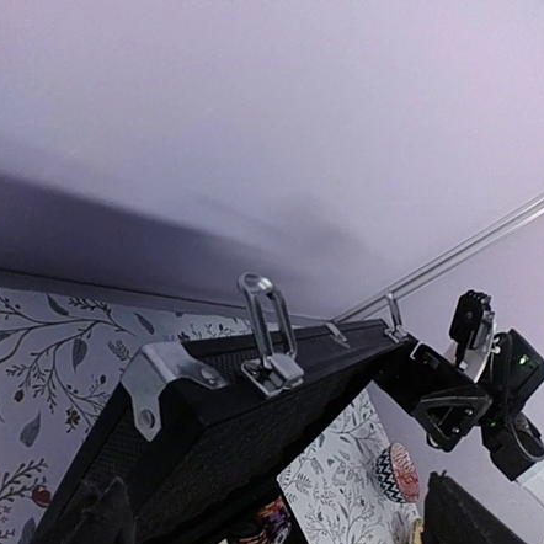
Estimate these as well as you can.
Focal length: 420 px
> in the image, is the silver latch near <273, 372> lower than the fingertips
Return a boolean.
False
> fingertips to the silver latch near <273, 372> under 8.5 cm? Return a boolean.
True
